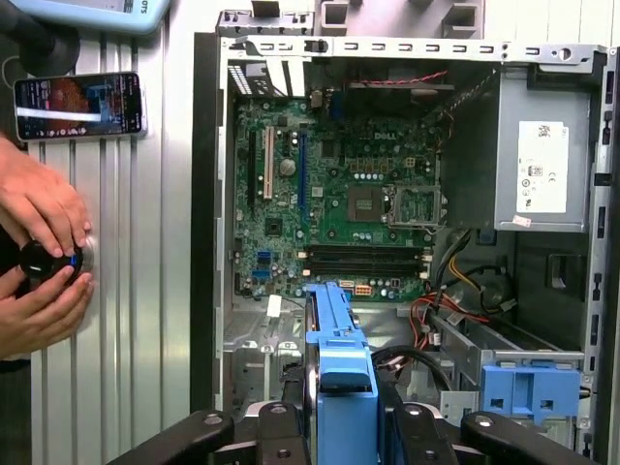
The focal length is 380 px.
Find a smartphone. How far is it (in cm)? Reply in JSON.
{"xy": [89, 106], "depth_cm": 47.3}
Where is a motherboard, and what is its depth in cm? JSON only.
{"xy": [339, 198], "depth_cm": 46.9}
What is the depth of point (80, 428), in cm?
50.6
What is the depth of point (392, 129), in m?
0.46
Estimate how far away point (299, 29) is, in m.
0.35
